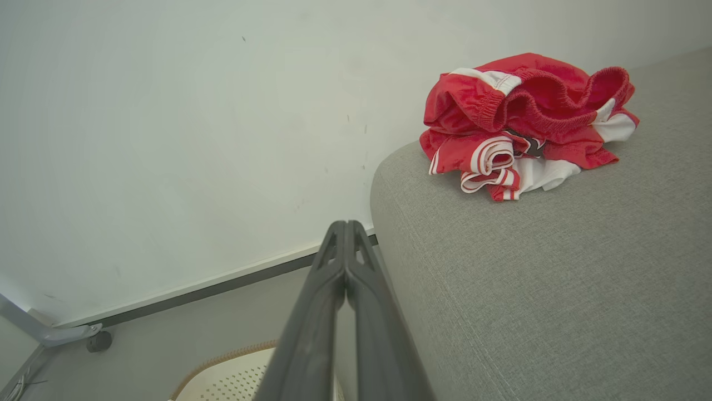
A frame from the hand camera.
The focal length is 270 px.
Prompt: I'd like the distance from the camera to the clothing seen at [523, 122]. I need it in metres. Reply in plain English.
Response: About 0.277 meters from the camera.

Prompt: what depth is pixel [273, 303] at
I need it in metres. Reply in plain English.
Response: Roughly 0.740 meters from the viewpoint.

Prompt: At what distance from the camera does pixel [563, 180] appear? I need it in metres. Reply in plain English.
Response: Approximately 0.256 meters.

Prompt: Depth of pixel [238, 123] minus depth of pixel [447, 106]? I need it in metres. Reply in plain English.
Response: I'd say 0.282 meters.

Prompt: i need the depth for pixel [59, 127]
I need it in metres. Reply in plain English.
Response: Maybe 0.539 meters.

Prompt: please estimate depth for pixel [256, 254]
I need it in metres. Reply in plain English.
Response: Estimated at 0.769 meters.

Prompt: Pixel [120, 333]: more than 1.3 meters from the lens or not? (yes/no)
Response: no

